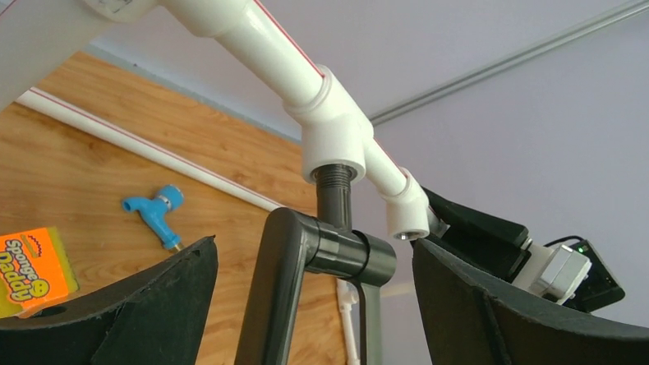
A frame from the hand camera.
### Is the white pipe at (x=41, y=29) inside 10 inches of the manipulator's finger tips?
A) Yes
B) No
A) Yes

